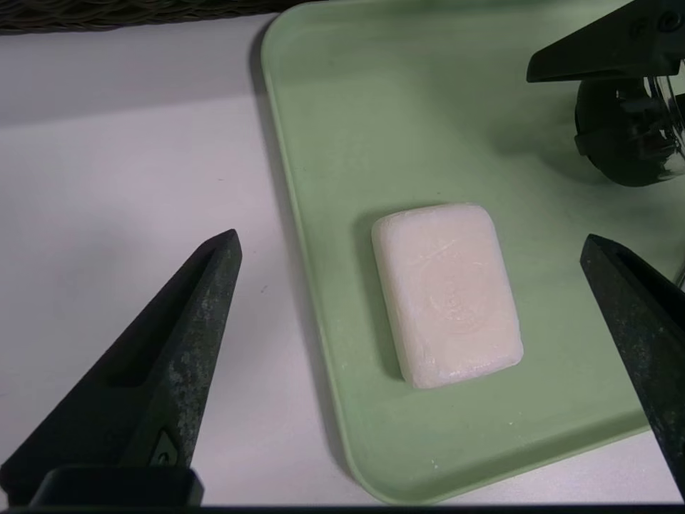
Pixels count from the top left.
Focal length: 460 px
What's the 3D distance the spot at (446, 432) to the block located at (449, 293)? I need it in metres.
0.074
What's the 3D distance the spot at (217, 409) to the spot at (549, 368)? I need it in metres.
0.175
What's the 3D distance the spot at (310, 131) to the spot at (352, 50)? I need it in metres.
0.058
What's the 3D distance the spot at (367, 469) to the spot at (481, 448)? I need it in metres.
0.060
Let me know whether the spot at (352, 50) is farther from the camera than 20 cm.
Yep
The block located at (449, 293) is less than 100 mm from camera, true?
Nope
